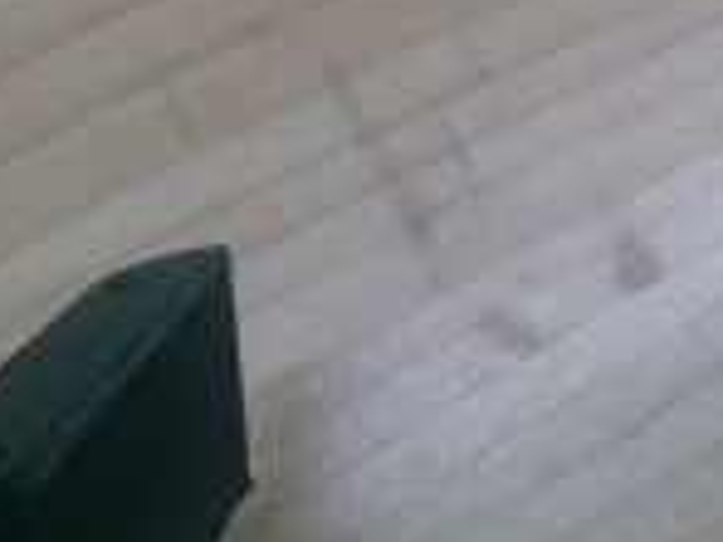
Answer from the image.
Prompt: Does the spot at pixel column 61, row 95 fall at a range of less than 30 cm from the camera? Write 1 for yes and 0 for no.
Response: 1

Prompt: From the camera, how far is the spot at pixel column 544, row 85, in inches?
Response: 5.3 in

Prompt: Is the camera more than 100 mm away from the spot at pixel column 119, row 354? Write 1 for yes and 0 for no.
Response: 0

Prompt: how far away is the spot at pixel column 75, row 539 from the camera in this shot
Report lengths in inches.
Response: 2.8 in

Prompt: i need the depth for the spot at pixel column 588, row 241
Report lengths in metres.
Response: 0.127 m

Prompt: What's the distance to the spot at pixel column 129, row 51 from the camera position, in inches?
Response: 5.6 in

